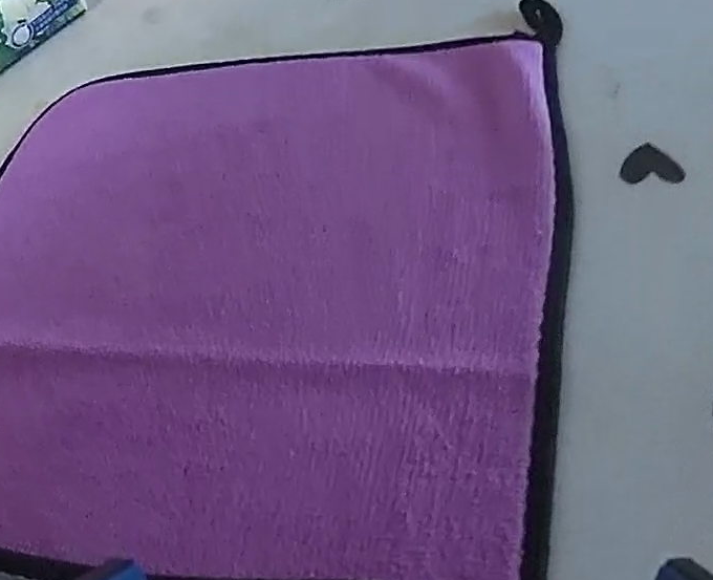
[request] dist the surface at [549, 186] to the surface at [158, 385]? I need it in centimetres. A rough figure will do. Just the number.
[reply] 17
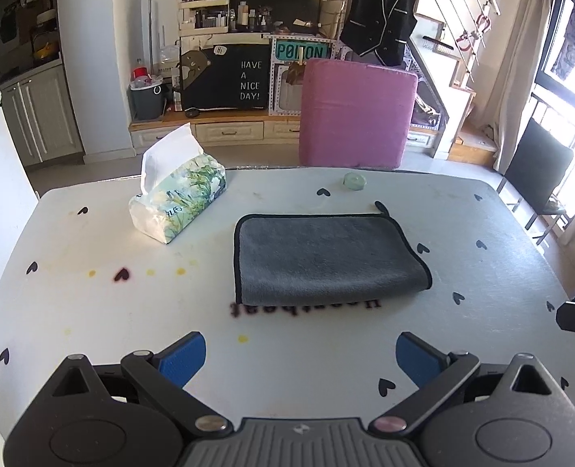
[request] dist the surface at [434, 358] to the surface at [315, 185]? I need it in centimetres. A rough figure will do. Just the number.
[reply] 54
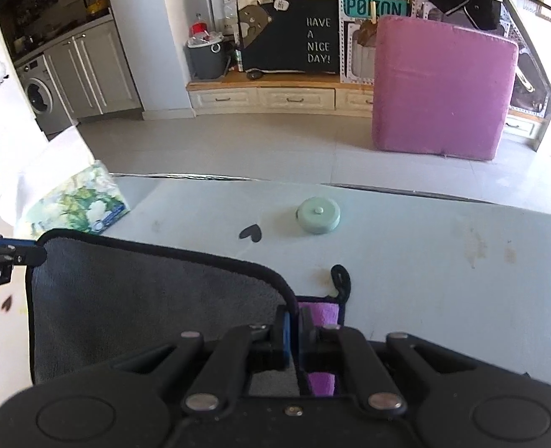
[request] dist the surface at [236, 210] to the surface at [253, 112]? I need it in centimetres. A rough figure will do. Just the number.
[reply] 173
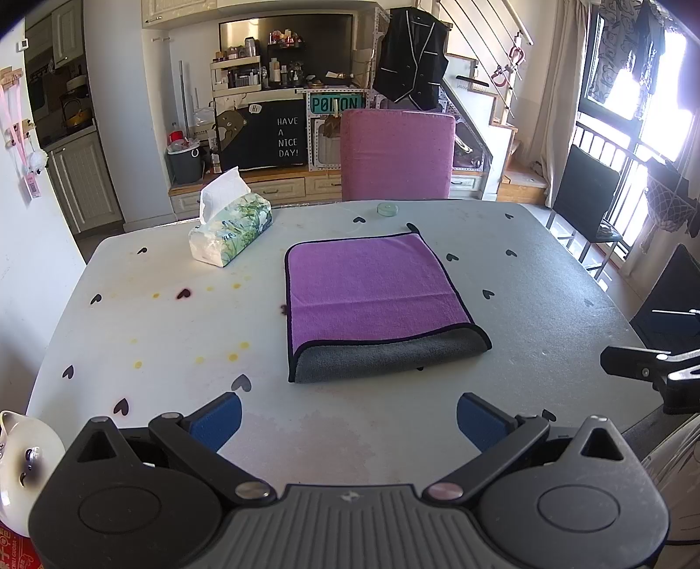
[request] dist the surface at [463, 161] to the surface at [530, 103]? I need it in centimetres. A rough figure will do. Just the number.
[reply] 111
